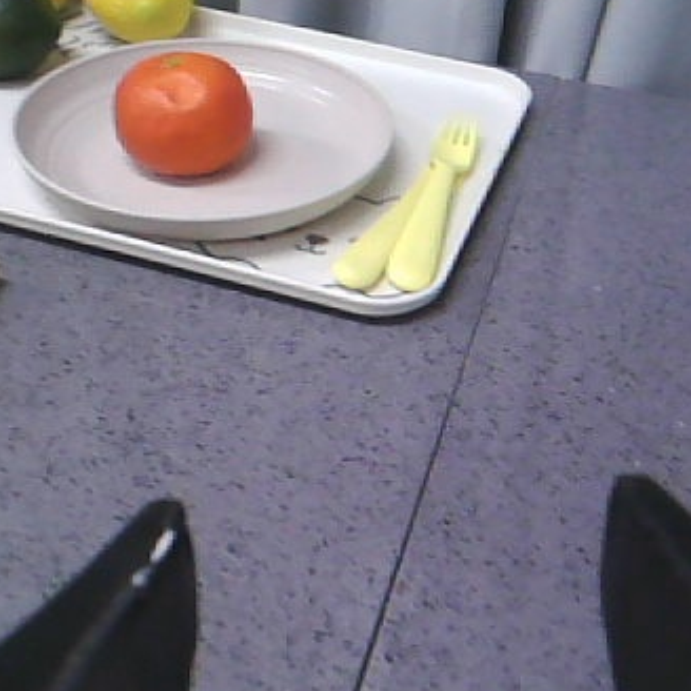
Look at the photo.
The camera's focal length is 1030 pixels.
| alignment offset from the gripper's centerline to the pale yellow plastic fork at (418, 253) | 8 millimeters right, 90 millimeters down. |
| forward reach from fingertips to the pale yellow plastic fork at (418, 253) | 370 millimeters. |
